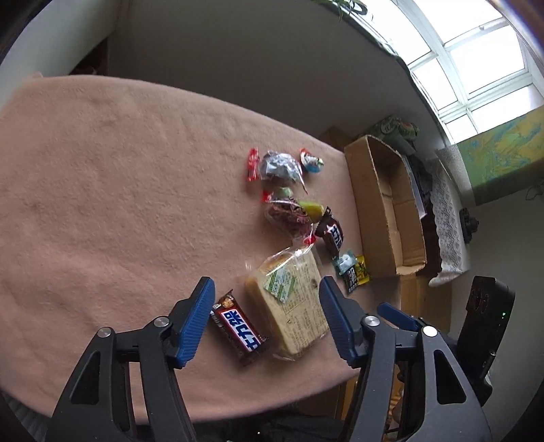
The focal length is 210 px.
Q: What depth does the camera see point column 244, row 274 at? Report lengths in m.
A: 0.221 meters
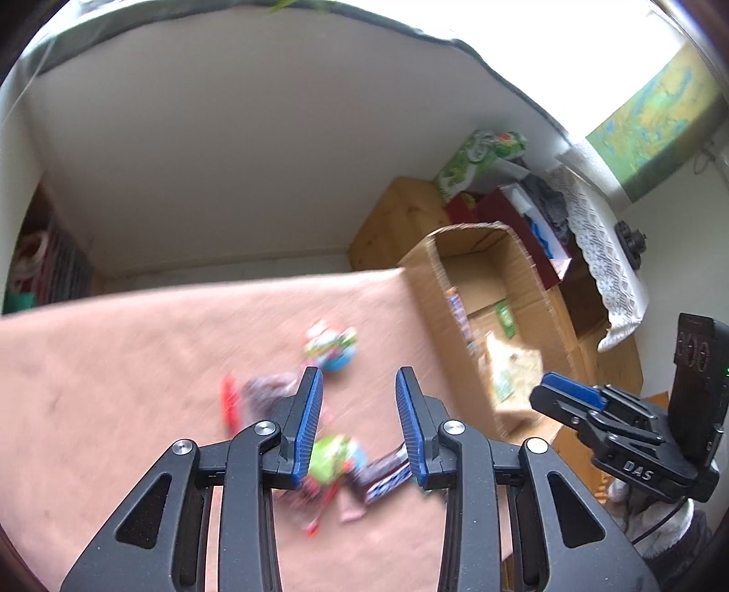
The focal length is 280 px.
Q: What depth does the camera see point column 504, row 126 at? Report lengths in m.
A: 0.624 meters
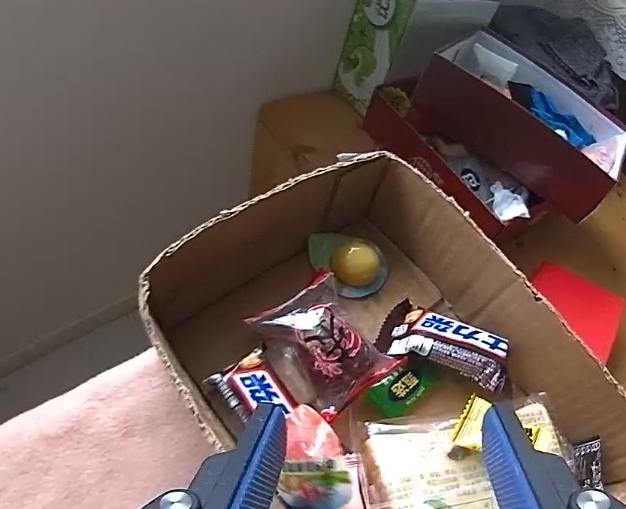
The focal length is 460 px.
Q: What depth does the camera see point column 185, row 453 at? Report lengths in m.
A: 0.216 meters
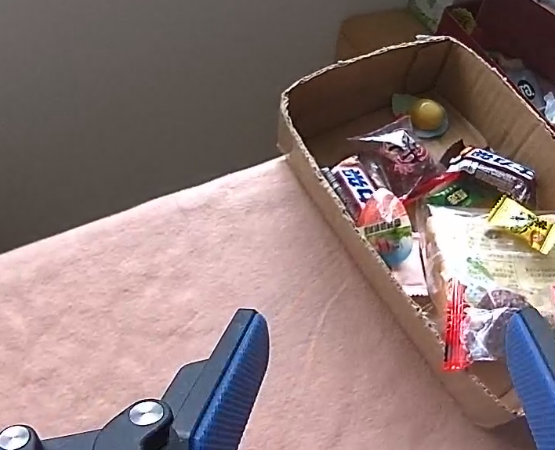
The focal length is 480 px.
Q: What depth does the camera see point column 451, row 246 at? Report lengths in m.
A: 0.289 meters
